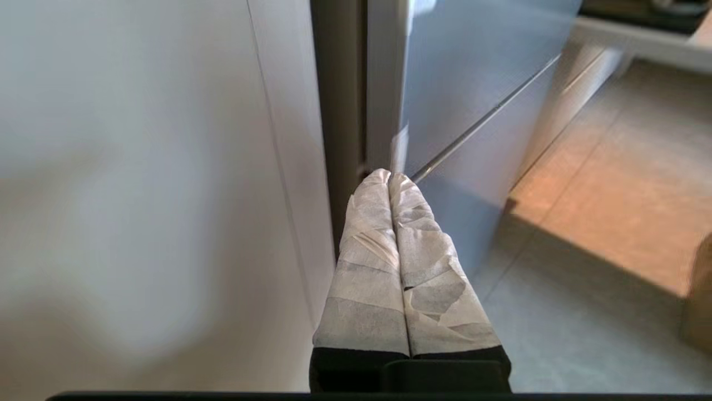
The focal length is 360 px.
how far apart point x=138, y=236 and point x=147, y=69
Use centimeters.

13.9 cm

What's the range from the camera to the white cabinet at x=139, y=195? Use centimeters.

29.5 cm

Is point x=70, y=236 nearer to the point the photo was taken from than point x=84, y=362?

yes

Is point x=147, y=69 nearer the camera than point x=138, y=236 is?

yes

